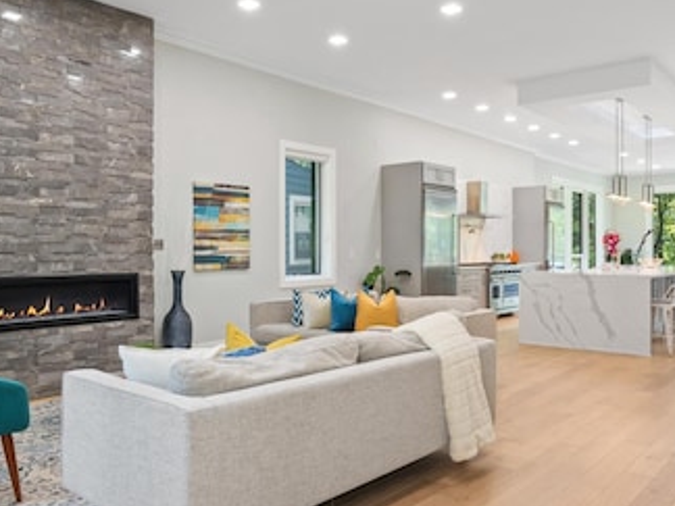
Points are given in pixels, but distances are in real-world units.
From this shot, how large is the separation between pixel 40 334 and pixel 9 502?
214 centimetres

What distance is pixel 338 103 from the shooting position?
8.29 metres

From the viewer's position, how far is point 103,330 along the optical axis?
207 inches

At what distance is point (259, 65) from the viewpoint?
23.2 feet

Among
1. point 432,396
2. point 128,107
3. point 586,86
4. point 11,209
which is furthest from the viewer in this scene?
point 586,86

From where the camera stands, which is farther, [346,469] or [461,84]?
[461,84]

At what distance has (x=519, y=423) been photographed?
4261 mm

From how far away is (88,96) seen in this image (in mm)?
5160

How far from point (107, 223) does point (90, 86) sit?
46.8 inches

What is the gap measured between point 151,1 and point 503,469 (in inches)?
183

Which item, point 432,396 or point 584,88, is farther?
point 584,88

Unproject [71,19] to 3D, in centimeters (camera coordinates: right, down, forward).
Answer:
(-225, -197, 507)

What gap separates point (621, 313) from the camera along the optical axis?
6988 mm

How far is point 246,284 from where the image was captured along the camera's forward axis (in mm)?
6881

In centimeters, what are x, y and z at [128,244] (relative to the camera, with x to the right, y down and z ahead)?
(-189, -7, 543)

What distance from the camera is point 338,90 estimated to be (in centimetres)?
822

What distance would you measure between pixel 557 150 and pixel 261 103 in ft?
27.3

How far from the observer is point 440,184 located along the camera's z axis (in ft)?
29.5

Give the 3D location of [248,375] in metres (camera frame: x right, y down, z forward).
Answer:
(-0.37, 0.50, 2.49)

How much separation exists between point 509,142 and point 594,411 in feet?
27.7

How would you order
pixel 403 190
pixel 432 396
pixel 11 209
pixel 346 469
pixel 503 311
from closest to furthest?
pixel 346 469, pixel 432 396, pixel 11 209, pixel 403 190, pixel 503 311

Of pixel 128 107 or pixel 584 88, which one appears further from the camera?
pixel 584 88

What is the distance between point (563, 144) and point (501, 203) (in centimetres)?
250
